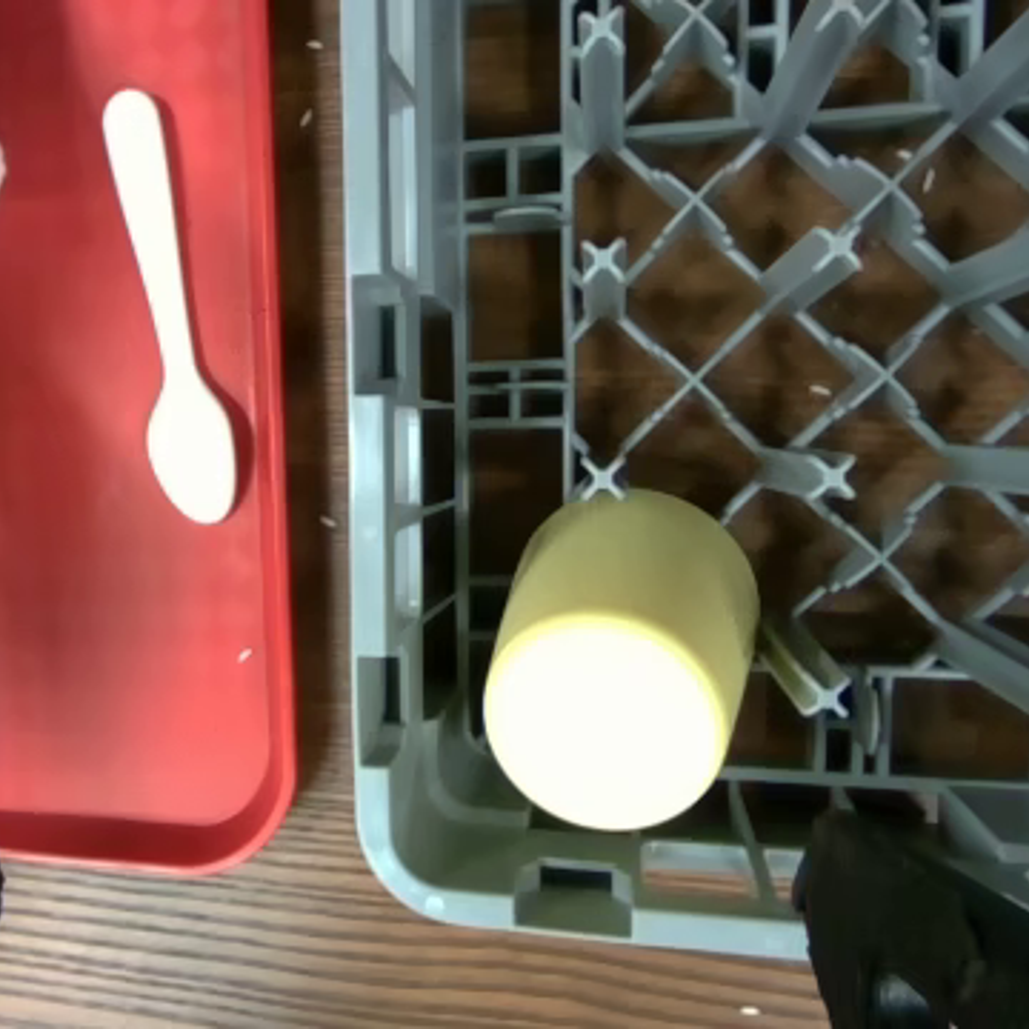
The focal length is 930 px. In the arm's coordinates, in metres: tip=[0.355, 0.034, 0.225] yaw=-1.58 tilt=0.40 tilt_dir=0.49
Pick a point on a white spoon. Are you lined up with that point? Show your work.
White spoon: at (187, 427)
Where the gripper would land: (502, 622)
Error right in the picture ~ -0.124 m
Error up in the picture ~ 0.047 m
Picture right, in the arm's axes = (cos(yaw), sin(yaw)) = (cos(-1.58), sin(-1.58)) = (-0.009, -1.000)
Picture up, in the arm's axes = (-sin(yaw), cos(yaw)) = (1.000, -0.009)
Move = error right * picture right + error up * picture up = -0.124 * (-0.009, -1.000) + 0.047 * (1.000, -0.009) = (0.048, 0.124) m
Target = tip + move = (0.355, 0.034) + (0.048, 0.124) = (0.403, 0.158) m
Distance to move = sqrt(0.048**2 + 0.124**2) = 0.133 m
Lined up (within 0.02 m)? 0.133 >= 0.02, so no
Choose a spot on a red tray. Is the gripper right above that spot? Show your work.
Red tray: at (78, 615)
Where the gripper would land: (502, 622)
Error right in the picture ~ -0.177 m
Error up in the picture ~ -0.027 m
Picture right, in the arm's axes = (cos(yaw), sin(yaw)) = (cos(-1.58), sin(-1.58)) = (-0.009, -1.000)
Picture up, in the arm's axes = (-sin(yaw), cos(yaw)) = (1.000, -0.009)
Move = error right * picture right + error up * picture up = -0.177 * (-0.009, -1.000) + (-0.027) * (1.000, -0.009) = (-0.025, 0.177) m
Target = tip + move = (0.355, 0.034) + (-0.025, 0.177) = (0.330, 0.211) m
Distance to move = sqrt((-0.025)**2 + 0.177**2) = 0.179 m
Lined up (within 0.02 m)? 0.179 >= 0.02, so no
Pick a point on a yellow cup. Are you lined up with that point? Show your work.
Yellow cup: at (624, 644)
Where the gripper would land: (502, 622)
Error right in the picture ~ 0.027 m
Error up in the picture ~ -0.002 m
Picture right, in the arm's axes = (cos(yaw), sin(yaw)) = (cos(-1.58), sin(-1.58)) = (-0.009, -1.000)
Picture up, in the arm's axes = (-sin(yaw), cos(yaw)) = (1.000, -0.009)
Move = error right * picture right + error up * picture up = 0.027 * (-0.009, -1.000) + (-0.002) * (1.000, -0.009) = (-0.002, -0.027) m
Target = tip + move = (0.355, 0.034) + (-0.002, -0.027) = (0.353, 0.007) m
Distance to move = sqrt((-0.002)**2 + (-0.027)**2) = 0.027 m
Lined up (within 0.02 m)? 0.027 >= 0.02, so no
